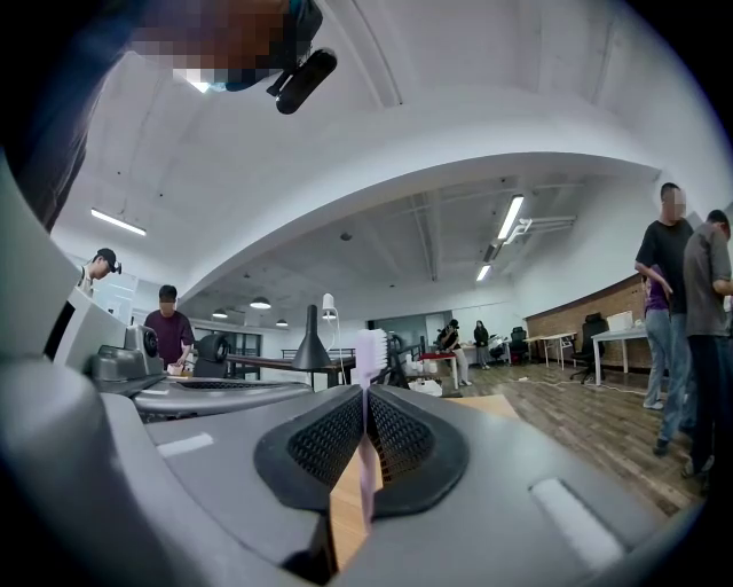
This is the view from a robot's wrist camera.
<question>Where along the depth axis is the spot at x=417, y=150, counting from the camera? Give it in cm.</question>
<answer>102.9 cm</answer>
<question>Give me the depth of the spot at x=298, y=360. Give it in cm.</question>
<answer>53.5 cm</answer>
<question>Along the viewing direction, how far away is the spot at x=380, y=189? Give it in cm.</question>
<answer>112.0 cm</answer>
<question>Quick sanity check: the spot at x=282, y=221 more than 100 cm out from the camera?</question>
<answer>yes</answer>
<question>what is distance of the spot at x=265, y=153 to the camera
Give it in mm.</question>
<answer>1642 mm</answer>
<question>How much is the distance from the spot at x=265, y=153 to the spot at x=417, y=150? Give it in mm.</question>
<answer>1936 mm</answer>
